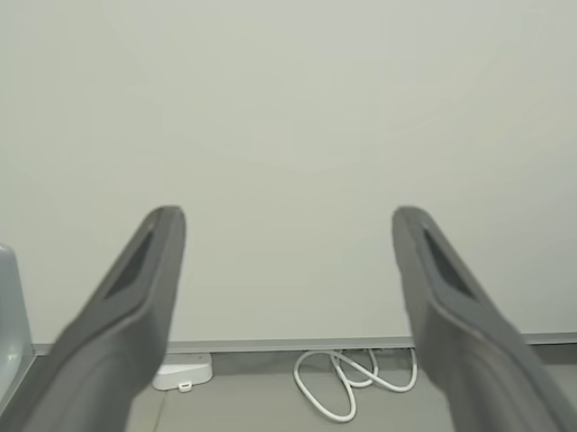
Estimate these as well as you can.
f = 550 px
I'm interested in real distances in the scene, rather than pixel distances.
the spot at pixel x=412, y=36 / the spot at pixel x=372, y=75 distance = 0.068m
depth to the spot at pixel x=427, y=163 = 0.740m
more distant of the spot at pixel x=412, y=36 / the spot at pixel x=17, y=299 = the spot at pixel x=17, y=299
sensor-to-spot at pixel x=372, y=75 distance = 0.687m
measured depth of the spot at pixel x=436, y=86 = 0.696m
the spot at pixel x=380, y=236 camera range = 0.781m
camera-to-spot at pixel x=181, y=76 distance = 0.679m
the spot at pixel x=380, y=236 → the spot at pixel x=427, y=163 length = 0.124m
